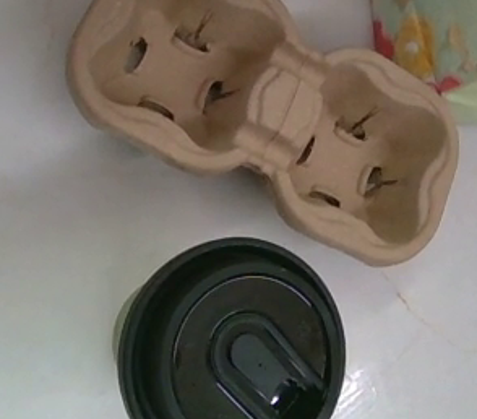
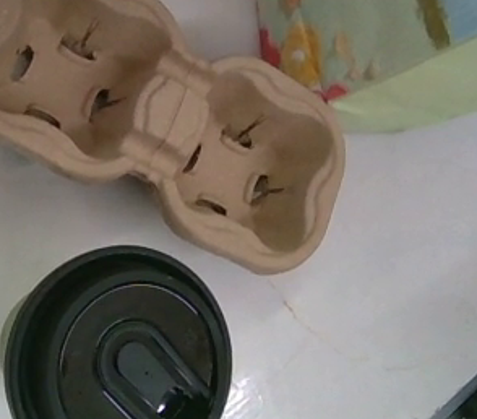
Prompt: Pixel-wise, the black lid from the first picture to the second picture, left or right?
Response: left

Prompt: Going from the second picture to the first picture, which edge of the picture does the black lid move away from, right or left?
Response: left

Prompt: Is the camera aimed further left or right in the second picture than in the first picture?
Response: right

